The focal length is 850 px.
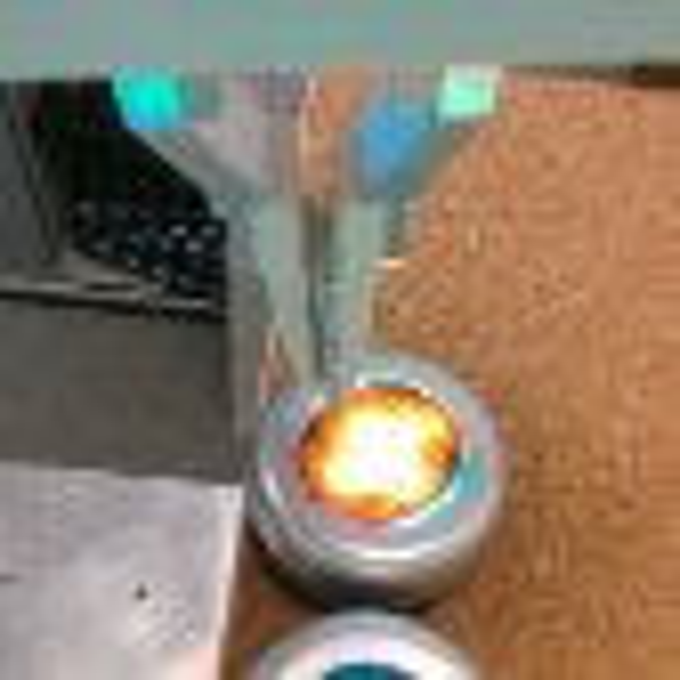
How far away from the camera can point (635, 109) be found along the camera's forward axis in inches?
14.20

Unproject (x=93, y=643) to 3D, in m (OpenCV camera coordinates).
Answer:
(-0.190, 0.226, 0.642)

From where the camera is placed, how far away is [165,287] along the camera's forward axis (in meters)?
1.798

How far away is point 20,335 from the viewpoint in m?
1.809

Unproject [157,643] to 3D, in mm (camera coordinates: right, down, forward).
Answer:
(-143, 228, 645)

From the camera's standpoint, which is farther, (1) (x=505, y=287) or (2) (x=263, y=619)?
(1) (x=505, y=287)

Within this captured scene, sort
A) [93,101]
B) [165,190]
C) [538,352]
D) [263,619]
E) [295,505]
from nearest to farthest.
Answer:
1. [295,505]
2. [263,619]
3. [538,352]
4. [93,101]
5. [165,190]

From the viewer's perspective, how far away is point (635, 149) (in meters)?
0.347

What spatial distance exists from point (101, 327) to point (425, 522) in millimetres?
1721

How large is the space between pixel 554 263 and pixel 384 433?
124 millimetres

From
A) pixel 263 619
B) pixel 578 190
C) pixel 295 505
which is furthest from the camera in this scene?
pixel 578 190

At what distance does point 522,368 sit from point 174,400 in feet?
5.042

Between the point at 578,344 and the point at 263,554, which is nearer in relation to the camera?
the point at 263,554

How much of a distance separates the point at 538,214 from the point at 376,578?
169 mm

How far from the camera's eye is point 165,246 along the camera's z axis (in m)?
1.752

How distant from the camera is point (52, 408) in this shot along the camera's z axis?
5.641 ft

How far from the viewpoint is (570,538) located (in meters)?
0.254

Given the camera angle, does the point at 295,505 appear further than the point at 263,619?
No

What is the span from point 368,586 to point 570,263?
0.155m

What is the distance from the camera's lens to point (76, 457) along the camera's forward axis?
166.8 centimetres

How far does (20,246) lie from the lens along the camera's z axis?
5.545ft

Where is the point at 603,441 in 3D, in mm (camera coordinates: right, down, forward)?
(81, 32, 273)

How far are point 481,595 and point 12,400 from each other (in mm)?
1642
